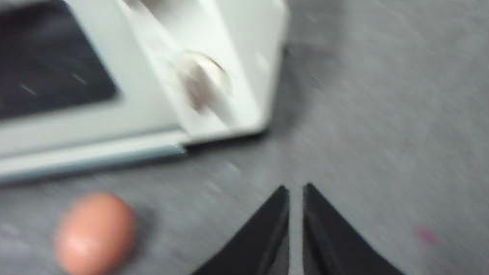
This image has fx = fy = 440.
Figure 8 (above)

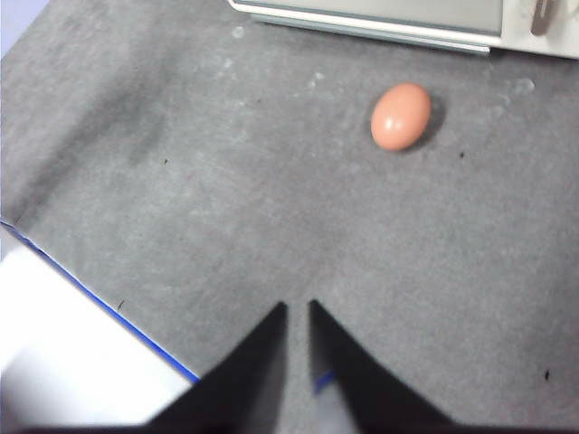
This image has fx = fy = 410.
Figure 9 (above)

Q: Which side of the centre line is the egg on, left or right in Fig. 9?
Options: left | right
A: right
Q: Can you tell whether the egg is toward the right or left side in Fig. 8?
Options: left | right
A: left
